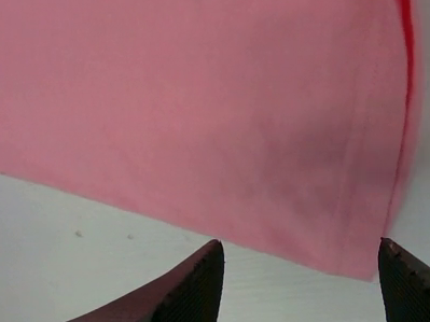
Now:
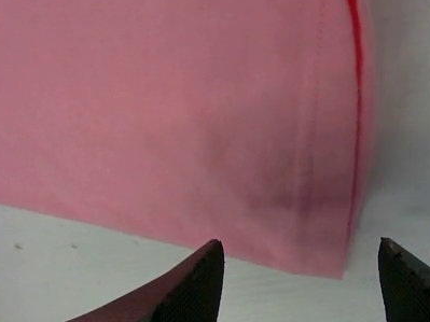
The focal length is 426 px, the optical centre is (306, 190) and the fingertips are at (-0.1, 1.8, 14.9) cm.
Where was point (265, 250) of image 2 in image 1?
[306, 251]
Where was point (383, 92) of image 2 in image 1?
[424, 117]
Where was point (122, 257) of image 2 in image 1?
[173, 250]
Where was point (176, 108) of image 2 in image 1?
[240, 115]
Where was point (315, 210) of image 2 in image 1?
[354, 216]
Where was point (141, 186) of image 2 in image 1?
[201, 185]
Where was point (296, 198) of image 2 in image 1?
[339, 204]
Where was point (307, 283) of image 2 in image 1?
[340, 284]
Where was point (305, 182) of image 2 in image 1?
[348, 190]
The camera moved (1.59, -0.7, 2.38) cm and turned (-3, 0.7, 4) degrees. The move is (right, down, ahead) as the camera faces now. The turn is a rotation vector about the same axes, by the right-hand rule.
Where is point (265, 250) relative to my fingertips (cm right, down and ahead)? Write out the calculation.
Same point in image 1: (306, 251)
Lens distortion: small
Without the rotation = (306, 251) rotated by (3, -0.7, -4) degrees = (304, 228)
Shift in x = 304 − 265 = 39 px
Pixels from centre = 304 − 306 = -2 px
Depth = (focal length × move right − pixels from centre × move ahead) ÷ shift = (426 × 1.59 − (-2) × 2.38) ÷ 39 = (677.34 − (-4.76)) ÷ 39 = 682.1 ÷ 39 = 17.5 cm
Right of the camera = (x − centre x) × depth ÷ focal length = (265 − 306) × 17.5 ÷ 426 = -1.7 cm
Down from the camera = (y − centre y) × depth ÷ focal length = (250 − 190) × 17.5 ÷ 426 = 2.5 cm
Offset = (right, down, depth) − fingertips = (-1.7, 2.5, 17.5) − (-0.1, 1.8, 14.9) = (-1.6, 0.7, 2.6) cm
If I closed now, would that point be between the fingertips? no
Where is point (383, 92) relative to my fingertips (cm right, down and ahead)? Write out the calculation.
Same point in image 1: (424, 117)
Lens distortion: small
Without the rotation = (424, 117) rotated by (3, -0.7, -4) degrees = (413, 86)
Shift in x = 413 − 383 = 30 px
Pixels from centre = 413 − 306 = 107 px
Depth = (focal length × move right − pixels from centre × move ahead) ÷ shift = (426 × 1.59 − 107 × 2.38) ÷ 30 = (677.34 − 254.66) ÷ 30 = 422.68 ÷ 30 = 14.1 cm
Right of the camera = (x − centre x) × depth ÷ focal length = (383 − 306) × 14.1 ÷ 426 = 2.5 cm
Down from the camera = (y − centre y) × depth ÷ focal length = (92 − 190) × 14.1 ÷ 426 = -3.2 cm
Offset = (right, down, depth) − fingertips = (2.5, -3.2, 14.1) − (-0.1, 1.8, 14.9) = (2.6, -5.0, -0.8) cm
If I closed now, would that point be between the fingertips? no
